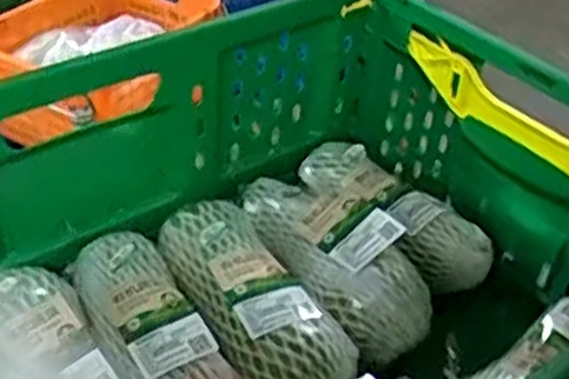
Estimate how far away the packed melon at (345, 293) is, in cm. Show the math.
Edge pixels: (260, 177), (408, 351)
Actual span ~ 18.3 cm
Span in pixels = sqrt((408 - 260)**2 + (351 - 177)**2) = 228 px
Focal length ~ 820 px
Distance from the camera = focal length * actual span / span in pixels = 820 * 18.3 / 228 = 65.8 cm
